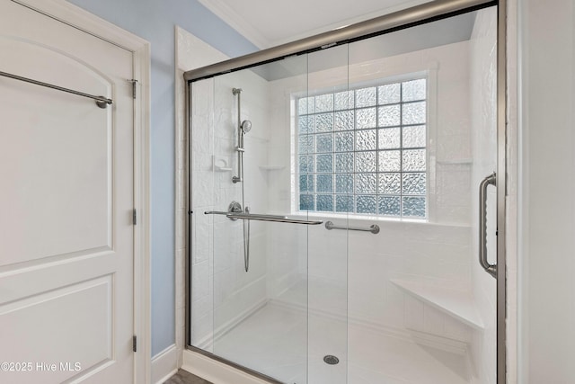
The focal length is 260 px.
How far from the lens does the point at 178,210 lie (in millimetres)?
1747

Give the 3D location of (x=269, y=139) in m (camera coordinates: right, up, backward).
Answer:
(-0.10, 0.30, -1.51)

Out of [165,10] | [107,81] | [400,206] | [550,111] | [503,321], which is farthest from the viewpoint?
[400,206]

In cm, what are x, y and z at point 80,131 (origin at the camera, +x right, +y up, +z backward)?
(-99, 29, -126)

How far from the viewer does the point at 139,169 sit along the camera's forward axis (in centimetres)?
150

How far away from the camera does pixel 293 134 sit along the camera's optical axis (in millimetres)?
1458

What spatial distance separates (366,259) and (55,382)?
79.8 inches

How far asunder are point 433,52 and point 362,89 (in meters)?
0.56

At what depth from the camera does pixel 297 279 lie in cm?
150

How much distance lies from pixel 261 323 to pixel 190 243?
0.71 meters

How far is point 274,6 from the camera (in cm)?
209

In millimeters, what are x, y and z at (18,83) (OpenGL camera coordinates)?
(-1086, 439, -1060)

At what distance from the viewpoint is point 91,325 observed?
51.9 inches

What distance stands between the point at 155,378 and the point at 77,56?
1.80 m

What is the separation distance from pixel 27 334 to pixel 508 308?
1900mm

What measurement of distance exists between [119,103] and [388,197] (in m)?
2.00

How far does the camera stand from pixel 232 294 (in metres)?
1.72

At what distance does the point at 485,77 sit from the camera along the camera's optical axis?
134 centimetres

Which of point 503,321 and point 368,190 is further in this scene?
point 368,190

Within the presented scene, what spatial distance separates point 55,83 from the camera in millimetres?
1171

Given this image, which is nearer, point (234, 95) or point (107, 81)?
point (107, 81)

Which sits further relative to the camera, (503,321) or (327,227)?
(327,227)

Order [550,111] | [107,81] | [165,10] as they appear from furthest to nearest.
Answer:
1. [165,10]
2. [107,81]
3. [550,111]
